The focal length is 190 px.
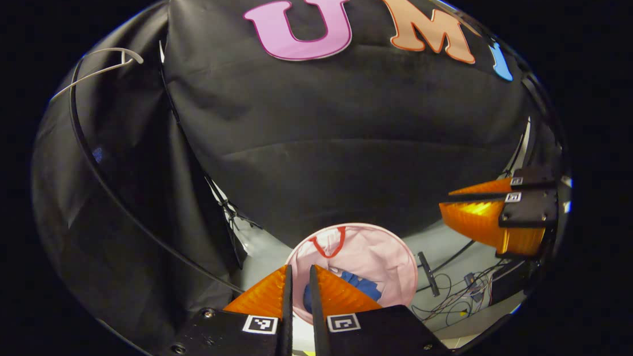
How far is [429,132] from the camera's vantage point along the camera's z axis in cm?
47.1

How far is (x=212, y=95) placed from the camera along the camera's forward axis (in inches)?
17.63

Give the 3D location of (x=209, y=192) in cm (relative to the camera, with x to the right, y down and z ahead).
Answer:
(-40.3, 6.0, 60.6)

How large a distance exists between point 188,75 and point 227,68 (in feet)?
0.478

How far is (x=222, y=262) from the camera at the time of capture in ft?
2.127

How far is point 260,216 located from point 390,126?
0.587 metres

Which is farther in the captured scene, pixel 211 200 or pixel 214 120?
pixel 211 200

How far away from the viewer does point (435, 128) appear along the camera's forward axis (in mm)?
463

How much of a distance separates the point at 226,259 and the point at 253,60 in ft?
2.921

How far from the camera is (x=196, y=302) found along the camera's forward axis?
50.1 cm

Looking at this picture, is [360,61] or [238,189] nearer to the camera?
[360,61]

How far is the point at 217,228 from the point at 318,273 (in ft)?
2.237

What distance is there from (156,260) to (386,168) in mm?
817

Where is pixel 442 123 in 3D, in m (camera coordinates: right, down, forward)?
(0.402, -0.198, 0.454)

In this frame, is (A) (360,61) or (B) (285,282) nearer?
(B) (285,282)

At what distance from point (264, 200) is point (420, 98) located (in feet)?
2.115

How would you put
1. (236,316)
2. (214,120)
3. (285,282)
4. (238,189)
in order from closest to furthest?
(236,316)
(285,282)
(214,120)
(238,189)

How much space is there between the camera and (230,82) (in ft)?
1.438

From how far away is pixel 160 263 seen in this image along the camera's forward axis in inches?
14.52

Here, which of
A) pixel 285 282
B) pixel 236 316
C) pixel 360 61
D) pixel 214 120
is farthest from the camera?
pixel 214 120

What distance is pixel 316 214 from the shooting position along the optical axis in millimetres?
633

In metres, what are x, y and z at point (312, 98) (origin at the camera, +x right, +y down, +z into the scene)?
(-0.007, -0.254, 0.470)

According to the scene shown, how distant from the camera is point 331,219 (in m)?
0.643
